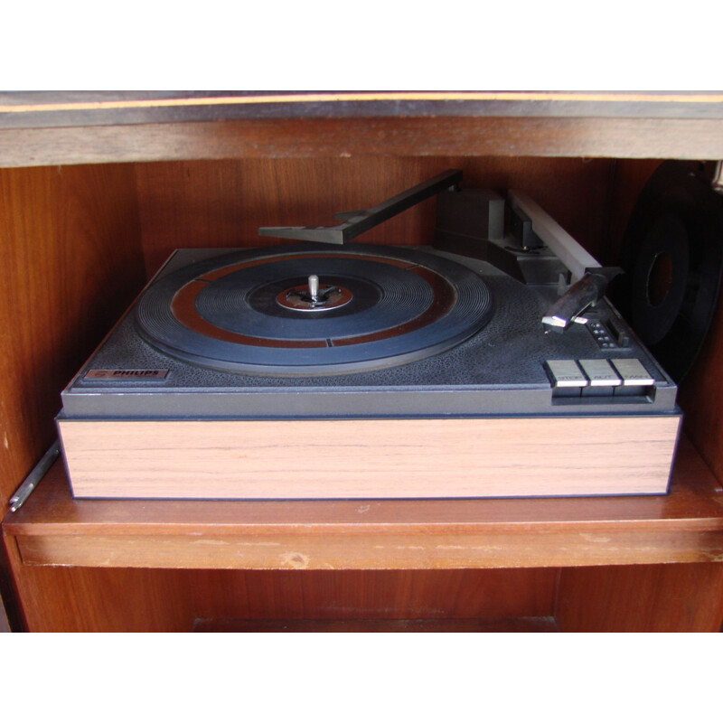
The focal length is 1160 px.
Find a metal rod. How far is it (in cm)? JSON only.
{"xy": [34, 477], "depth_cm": 79.2}
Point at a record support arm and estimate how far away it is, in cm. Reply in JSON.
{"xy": [365, 215], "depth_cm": 85.7}
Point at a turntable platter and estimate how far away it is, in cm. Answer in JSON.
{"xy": [314, 308], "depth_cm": 84.9}
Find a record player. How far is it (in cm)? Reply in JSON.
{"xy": [374, 370], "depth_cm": 76.7}
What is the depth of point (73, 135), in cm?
68.3
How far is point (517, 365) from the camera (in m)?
0.770
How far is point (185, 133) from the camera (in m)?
0.682
